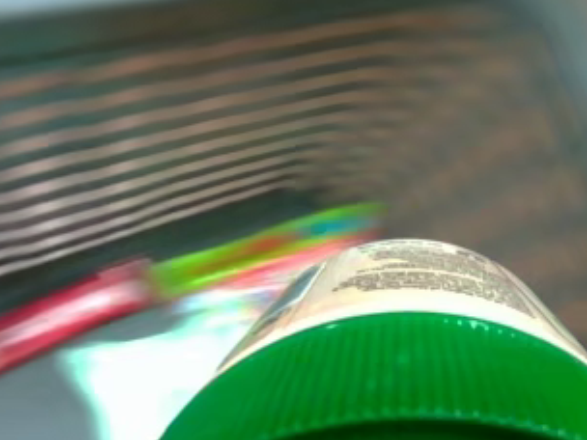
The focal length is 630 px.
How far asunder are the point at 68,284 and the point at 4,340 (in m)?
0.046

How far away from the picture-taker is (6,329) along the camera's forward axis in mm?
397

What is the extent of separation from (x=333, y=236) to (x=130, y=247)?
0.441 ft

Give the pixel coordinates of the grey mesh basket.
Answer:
(383, 74)

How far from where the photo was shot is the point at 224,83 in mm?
281

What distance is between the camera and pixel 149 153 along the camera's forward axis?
1.057ft

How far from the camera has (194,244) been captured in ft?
1.451

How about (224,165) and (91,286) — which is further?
(91,286)

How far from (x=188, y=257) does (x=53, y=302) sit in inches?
3.25

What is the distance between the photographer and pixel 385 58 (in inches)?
12.13

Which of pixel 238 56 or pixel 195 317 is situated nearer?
pixel 238 56

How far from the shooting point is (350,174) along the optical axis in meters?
0.435

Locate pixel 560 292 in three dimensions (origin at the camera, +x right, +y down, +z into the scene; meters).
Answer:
(0.142, 0.039, 0.315)

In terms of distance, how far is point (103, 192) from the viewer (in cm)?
34.7

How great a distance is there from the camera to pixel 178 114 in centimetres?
29.3

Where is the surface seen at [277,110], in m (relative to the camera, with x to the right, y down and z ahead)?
(-0.007, -0.055, 0.327)

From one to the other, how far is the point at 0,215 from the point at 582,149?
0.275 m

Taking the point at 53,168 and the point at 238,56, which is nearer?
the point at 238,56
